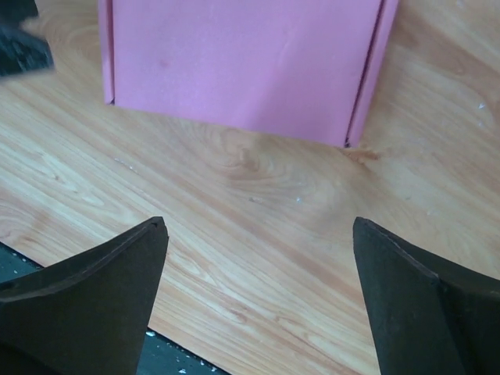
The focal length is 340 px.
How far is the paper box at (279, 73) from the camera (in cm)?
15.9
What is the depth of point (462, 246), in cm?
19.7
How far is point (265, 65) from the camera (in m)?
0.151
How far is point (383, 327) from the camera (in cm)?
10.2
